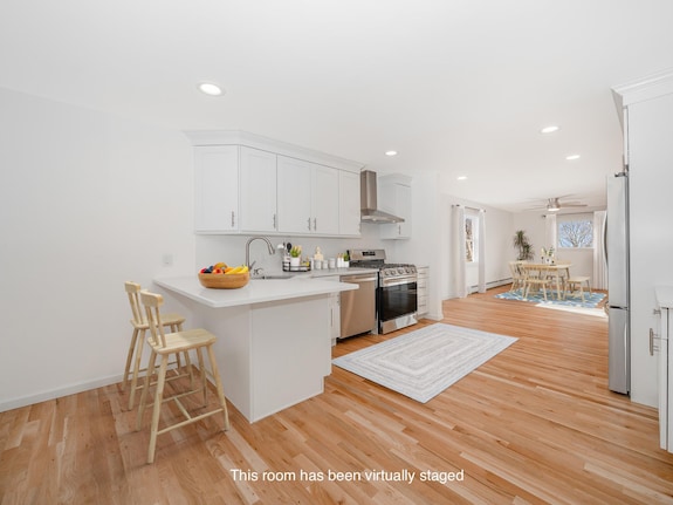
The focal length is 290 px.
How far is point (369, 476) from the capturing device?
5.01 feet

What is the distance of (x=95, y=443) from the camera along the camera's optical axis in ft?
6.11

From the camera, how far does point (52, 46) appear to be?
71.2 inches

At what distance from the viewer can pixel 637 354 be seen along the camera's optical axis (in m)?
2.11

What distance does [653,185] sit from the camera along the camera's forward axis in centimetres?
203

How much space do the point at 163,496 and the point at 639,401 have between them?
10.6ft

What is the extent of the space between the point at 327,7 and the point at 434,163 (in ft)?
10.2

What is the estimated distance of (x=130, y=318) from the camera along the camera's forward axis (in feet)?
9.16

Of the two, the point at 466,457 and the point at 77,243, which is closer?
the point at 466,457

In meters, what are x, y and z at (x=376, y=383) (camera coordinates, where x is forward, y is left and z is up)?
(2.58, -0.36, -1.17)

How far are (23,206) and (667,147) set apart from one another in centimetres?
482

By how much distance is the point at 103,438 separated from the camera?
191cm

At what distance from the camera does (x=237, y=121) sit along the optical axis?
282cm

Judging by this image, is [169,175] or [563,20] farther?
[169,175]

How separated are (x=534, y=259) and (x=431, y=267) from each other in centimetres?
662

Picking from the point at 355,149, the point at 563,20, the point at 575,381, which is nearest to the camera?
the point at 563,20

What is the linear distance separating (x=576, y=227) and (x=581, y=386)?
8.53 m

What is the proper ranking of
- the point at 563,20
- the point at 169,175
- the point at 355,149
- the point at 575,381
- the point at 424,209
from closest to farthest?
the point at 563,20
the point at 575,381
the point at 169,175
the point at 355,149
the point at 424,209

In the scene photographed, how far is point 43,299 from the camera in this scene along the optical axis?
243 centimetres

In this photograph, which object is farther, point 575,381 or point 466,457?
point 575,381

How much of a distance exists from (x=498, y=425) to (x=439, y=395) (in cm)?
49

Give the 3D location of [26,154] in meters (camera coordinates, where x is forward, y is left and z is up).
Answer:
(2.37, 2.42, 0.77)

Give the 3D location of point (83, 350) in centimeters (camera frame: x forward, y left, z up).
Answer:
(258, 217, -85)
